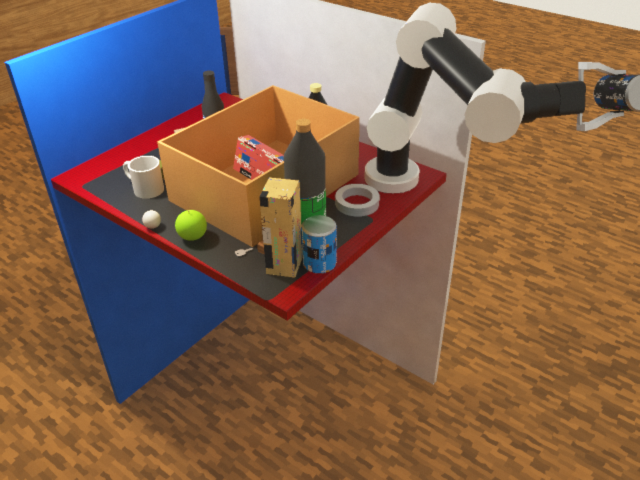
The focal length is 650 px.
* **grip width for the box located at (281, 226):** 8 cm
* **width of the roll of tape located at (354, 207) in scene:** 10 cm
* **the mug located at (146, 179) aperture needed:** 7 cm
